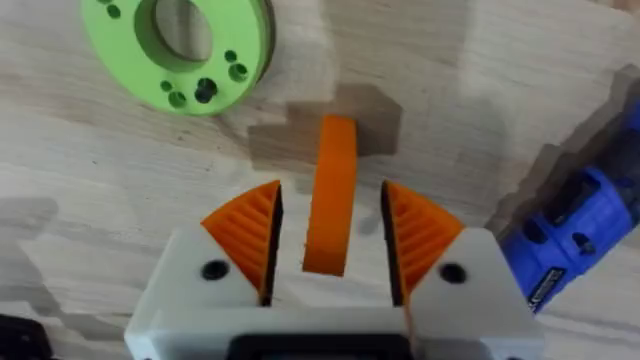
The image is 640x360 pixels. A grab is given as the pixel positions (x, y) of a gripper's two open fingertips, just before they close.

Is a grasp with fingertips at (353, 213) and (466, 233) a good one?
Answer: No

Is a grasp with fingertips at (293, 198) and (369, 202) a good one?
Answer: Yes

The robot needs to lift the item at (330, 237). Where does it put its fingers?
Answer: [[288, 193], [372, 205]]

